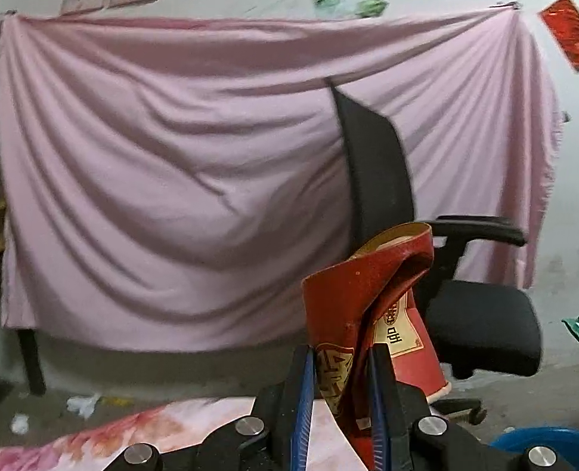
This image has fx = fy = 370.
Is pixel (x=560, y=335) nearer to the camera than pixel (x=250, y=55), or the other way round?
pixel (x=250, y=55)
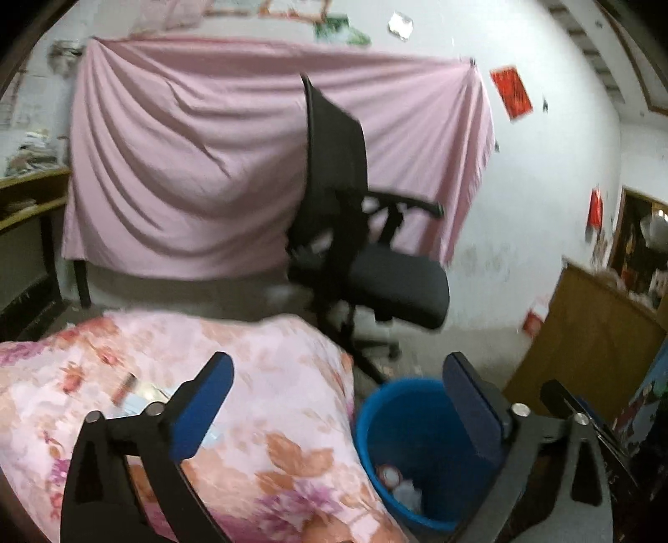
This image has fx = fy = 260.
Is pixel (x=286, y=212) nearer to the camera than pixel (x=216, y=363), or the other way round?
pixel (x=216, y=363)
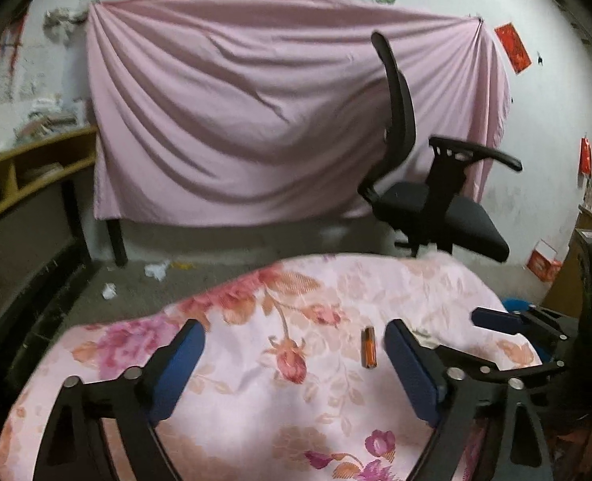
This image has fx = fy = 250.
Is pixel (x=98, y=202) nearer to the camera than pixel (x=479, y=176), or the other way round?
pixel (x=98, y=202)
